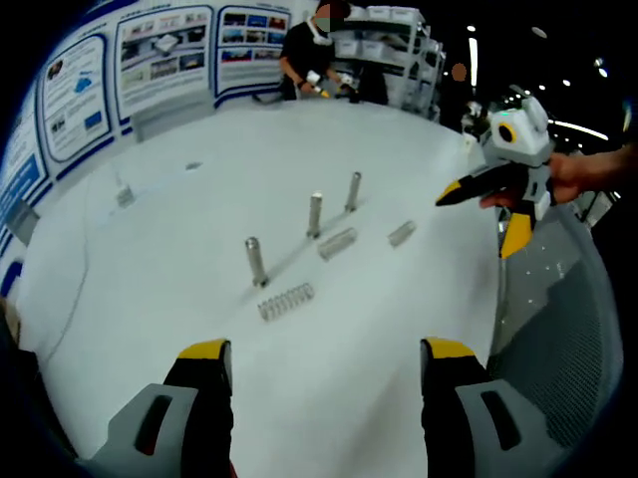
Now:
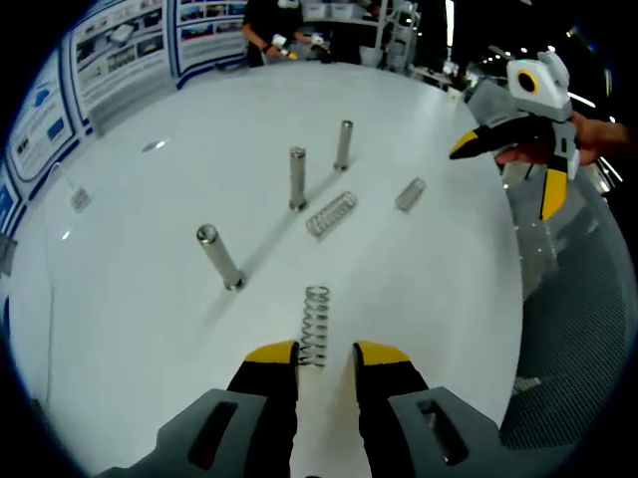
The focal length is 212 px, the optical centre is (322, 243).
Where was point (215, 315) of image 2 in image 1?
[242, 302]
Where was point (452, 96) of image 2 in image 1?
[466, 141]
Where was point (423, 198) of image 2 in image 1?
[412, 237]
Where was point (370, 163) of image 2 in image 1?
[375, 206]
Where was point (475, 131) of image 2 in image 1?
[459, 181]
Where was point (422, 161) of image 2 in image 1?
[420, 206]
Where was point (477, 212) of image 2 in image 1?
[462, 251]
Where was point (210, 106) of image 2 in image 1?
[247, 136]
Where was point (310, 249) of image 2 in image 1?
[318, 267]
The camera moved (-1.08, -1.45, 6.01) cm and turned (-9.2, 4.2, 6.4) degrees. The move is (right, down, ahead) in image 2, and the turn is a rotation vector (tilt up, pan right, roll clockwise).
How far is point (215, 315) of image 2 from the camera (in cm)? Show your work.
In image 1: (242, 302)
Lens distortion: too large to triangulate
Estimated depth ≈ 12.6 cm
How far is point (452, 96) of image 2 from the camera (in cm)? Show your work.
In image 1: (466, 141)
Lens distortion: too large to triangulate
Estimated depth ≈ 62.2 cm
